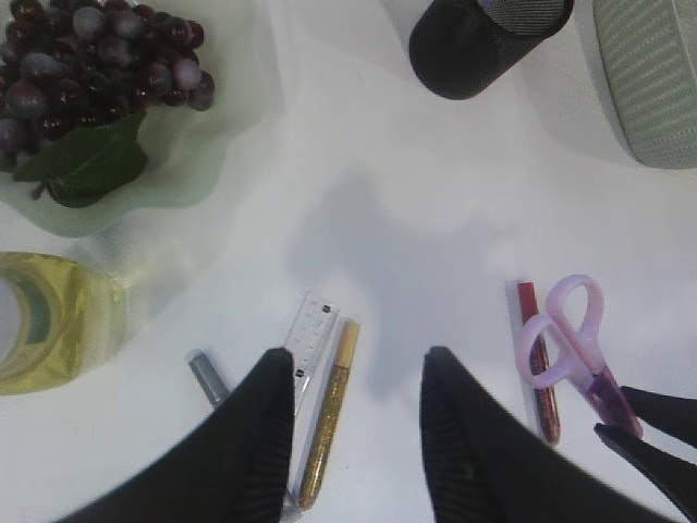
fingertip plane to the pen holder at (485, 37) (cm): 28.7
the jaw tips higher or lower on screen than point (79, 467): higher
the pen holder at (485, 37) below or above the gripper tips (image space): above
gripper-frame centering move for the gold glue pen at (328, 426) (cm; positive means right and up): -1.9, -18.3
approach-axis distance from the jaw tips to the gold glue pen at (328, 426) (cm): 20.6
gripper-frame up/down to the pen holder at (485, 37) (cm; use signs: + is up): 7.2
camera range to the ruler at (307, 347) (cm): 38.8
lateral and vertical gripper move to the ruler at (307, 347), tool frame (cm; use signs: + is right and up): -3.4, -13.6
